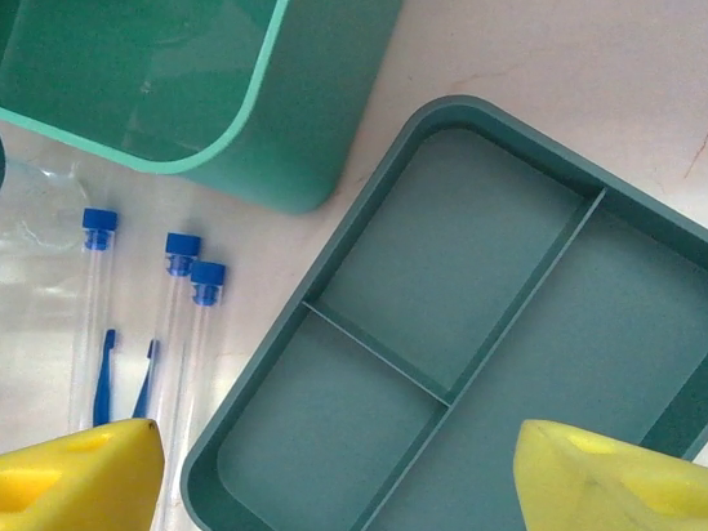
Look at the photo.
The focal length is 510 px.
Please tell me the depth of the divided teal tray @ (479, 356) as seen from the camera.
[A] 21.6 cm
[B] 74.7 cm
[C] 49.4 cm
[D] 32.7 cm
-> [A]
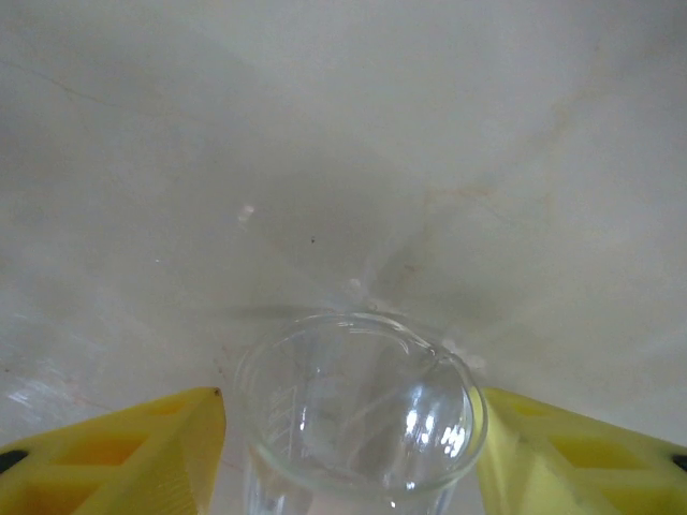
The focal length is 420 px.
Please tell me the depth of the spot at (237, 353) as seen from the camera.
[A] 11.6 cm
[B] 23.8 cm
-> [A]
